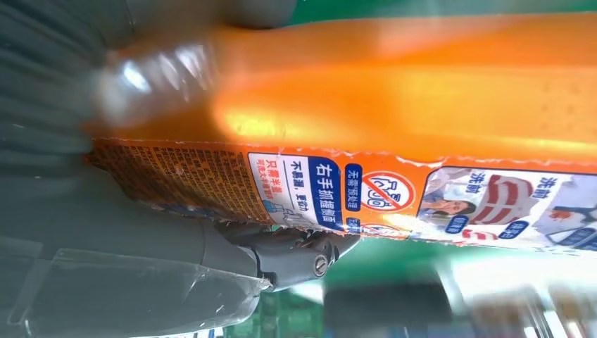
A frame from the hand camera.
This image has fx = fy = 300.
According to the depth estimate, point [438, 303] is 0.541 m from the camera.
